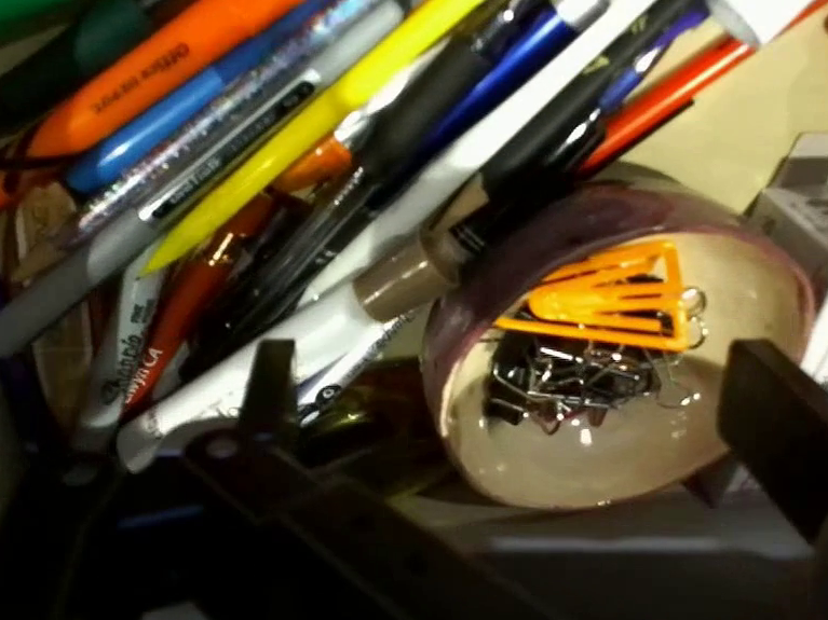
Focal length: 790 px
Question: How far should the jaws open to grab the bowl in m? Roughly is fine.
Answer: 0.11

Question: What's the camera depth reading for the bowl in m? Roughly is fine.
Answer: 0.25

